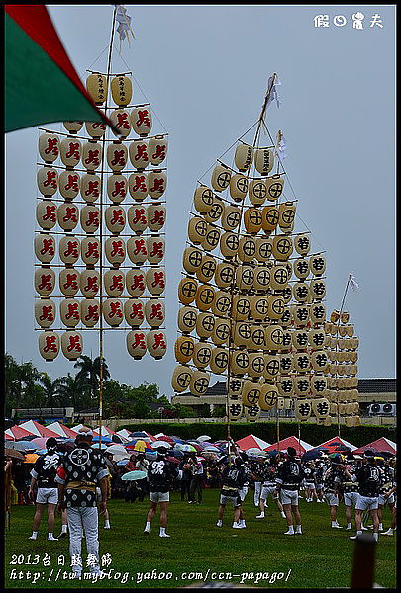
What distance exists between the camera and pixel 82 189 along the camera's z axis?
21.5 m

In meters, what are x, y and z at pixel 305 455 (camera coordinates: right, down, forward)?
(3.43, 5.19, 28.78)

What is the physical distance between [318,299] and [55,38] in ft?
94.6

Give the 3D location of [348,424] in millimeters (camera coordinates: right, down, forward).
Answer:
(6612, 5747, 39500)

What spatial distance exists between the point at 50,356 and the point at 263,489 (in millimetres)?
6134

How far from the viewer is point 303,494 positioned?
31.4 metres

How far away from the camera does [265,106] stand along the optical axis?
26953 mm

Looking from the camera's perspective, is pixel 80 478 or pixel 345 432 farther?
pixel 345 432

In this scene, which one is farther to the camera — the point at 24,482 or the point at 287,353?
the point at 287,353

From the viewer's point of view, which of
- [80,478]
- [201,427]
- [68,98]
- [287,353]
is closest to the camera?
[68,98]

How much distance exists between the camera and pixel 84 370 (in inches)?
2744

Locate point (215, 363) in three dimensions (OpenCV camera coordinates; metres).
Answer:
(0.42, 1.89, 24.88)

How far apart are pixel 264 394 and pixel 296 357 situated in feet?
21.2

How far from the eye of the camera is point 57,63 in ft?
15.8

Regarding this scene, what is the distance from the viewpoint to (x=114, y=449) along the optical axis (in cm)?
2684

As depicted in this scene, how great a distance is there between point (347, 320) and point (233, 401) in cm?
1654

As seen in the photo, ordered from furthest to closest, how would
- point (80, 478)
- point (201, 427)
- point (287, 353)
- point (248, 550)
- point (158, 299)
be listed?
1. point (201, 427)
2. point (287, 353)
3. point (158, 299)
4. point (248, 550)
5. point (80, 478)

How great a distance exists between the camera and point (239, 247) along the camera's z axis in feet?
85.5

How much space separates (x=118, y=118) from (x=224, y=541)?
36.3 feet

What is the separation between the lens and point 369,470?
15.8 metres

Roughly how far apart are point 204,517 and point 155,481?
5473 millimetres

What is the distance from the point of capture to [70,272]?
21.8 meters

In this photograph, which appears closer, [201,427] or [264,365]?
[264,365]
